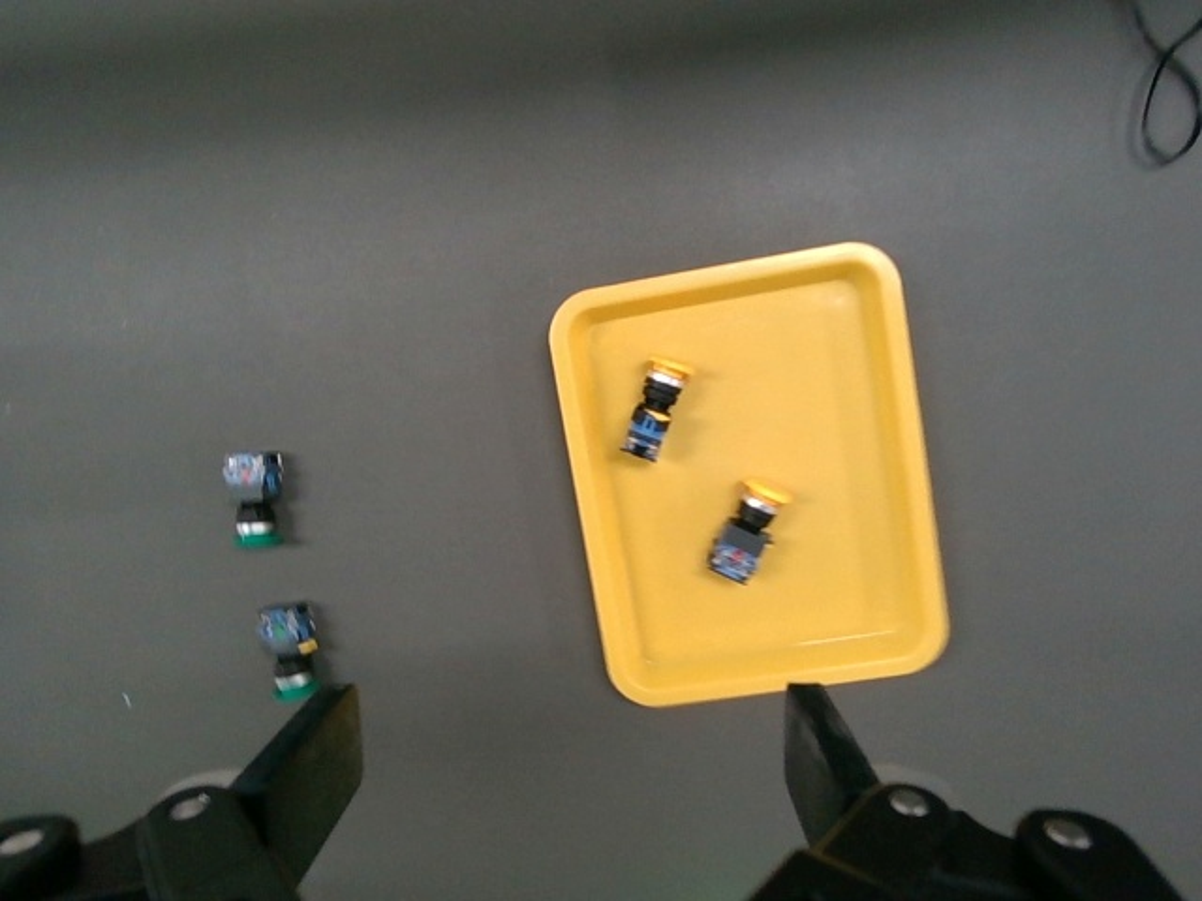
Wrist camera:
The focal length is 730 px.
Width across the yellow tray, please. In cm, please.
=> 27 centimetres
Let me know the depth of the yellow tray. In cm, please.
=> 58 centimetres
